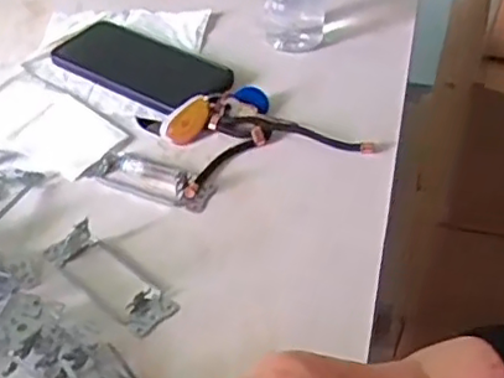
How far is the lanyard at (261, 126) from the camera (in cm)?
58.7
